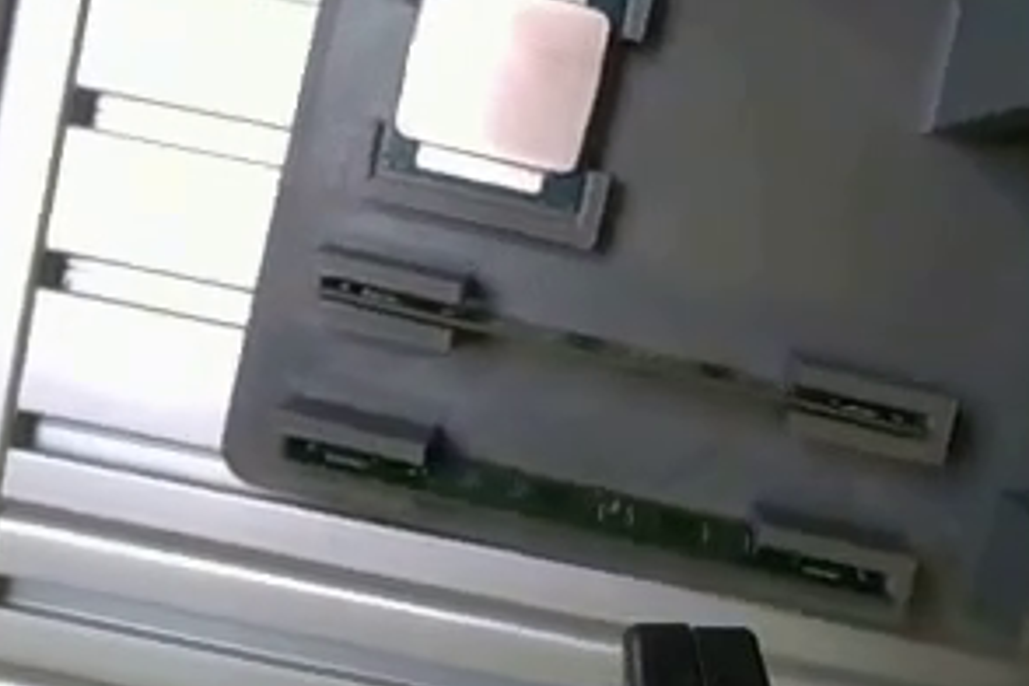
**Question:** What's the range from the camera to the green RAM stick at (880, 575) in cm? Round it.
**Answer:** 31 centimeters

